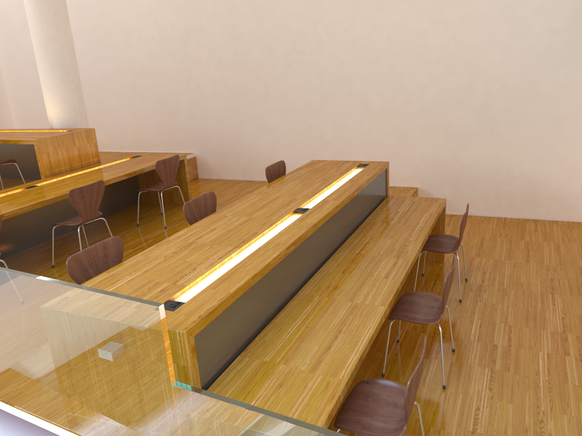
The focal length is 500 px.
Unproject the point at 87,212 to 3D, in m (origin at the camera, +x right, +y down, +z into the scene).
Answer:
(-1.68, -0.04, 4.17)

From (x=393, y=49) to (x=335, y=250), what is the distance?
3.19 metres

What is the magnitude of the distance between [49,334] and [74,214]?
134 inches

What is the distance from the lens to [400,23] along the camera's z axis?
558 cm

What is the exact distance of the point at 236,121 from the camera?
22.3ft

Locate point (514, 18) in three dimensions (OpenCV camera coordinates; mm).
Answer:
(2269, -2026, 5113)

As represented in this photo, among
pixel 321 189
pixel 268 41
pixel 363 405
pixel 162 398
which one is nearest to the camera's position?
pixel 162 398

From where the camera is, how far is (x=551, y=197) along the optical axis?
5.48 metres

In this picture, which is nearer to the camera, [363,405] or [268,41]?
[363,405]

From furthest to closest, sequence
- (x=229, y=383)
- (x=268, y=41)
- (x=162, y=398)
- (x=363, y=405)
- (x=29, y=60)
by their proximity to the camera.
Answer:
(x=29, y=60) > (x=268, y=41) > (x=363, y=405) > (x=229, y=383) > (x=162, y=398)

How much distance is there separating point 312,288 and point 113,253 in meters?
1.13

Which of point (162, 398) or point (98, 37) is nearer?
point (162, 398)

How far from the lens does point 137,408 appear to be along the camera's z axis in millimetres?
1998

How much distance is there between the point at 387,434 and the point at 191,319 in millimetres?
934

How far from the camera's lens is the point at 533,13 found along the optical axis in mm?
5032

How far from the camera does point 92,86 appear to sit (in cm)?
763

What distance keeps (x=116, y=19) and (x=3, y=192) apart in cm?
370

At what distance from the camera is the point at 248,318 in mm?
2379

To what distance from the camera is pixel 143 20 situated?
691 centimetres

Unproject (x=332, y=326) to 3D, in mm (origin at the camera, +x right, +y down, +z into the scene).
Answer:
(206, 536, 2481)

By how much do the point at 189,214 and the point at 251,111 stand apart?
11.7 feet

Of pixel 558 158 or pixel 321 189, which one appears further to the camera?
pixel 558 158

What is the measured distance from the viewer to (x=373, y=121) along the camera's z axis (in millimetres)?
6027
